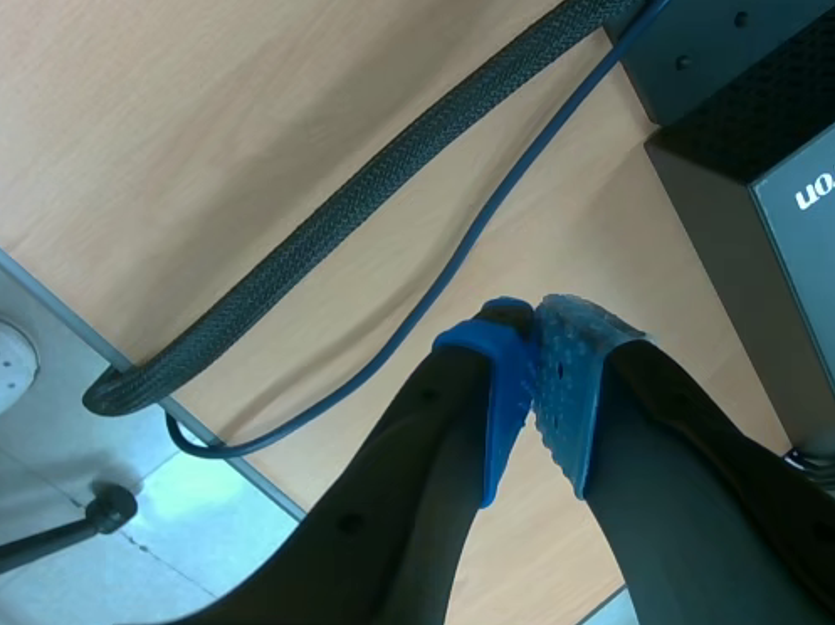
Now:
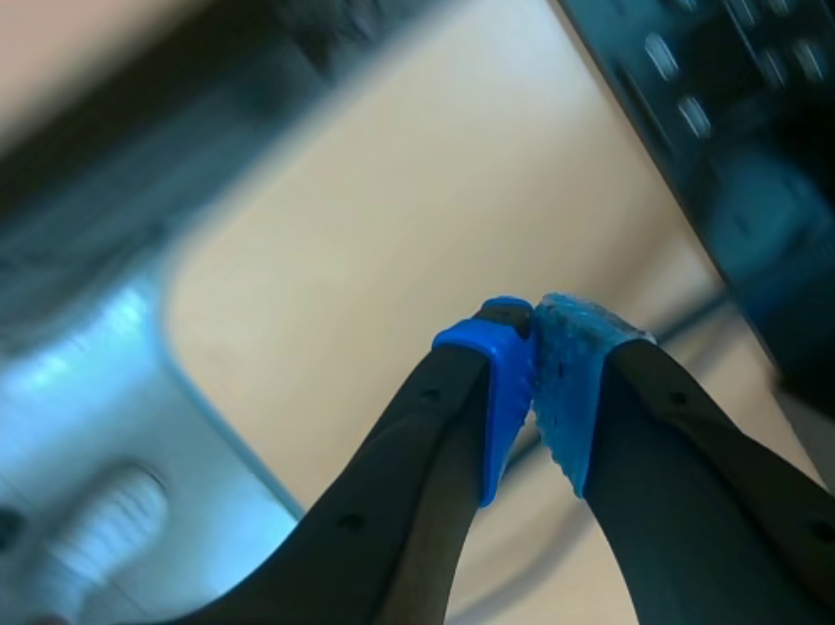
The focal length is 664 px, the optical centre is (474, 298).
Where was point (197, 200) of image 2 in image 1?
out of view
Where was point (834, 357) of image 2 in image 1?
[721, 105]
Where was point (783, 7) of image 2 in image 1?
out of view
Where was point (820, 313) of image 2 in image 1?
[708, 50]
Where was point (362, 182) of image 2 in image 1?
out of view
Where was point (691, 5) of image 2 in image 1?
out of view
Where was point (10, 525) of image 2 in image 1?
out of view
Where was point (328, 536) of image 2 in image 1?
on the gripper
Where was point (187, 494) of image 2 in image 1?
[58, 345]
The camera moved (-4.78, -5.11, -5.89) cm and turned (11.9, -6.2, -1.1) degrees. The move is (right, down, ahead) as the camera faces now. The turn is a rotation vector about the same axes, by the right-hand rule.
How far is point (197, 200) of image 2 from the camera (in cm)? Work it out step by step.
Match in image 1: out of view, so can't triangulate
Depth by eye ≈ 29.5 cm
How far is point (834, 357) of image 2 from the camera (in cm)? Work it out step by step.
Match in image 1: (721, 105)
Lens distortion: small
Without the rotation = (721, 105) rotated by (-11.9, 6.2, 1.1) degrees = (798, 248)
Disparity in y = 248 − 357 = -109 px
Pixels from centre = 248 − 298 = -50 px
Depth = (focal length × move down − pixels from centre × move ahead) ÷ disparity = (664 × (-5.11) − (-50) × (-5.89)) ÷ (-109) = (-3393.04 − 294.5) ÷ (-109) = -3687.54 ÷ (-109) = 33.8 cm
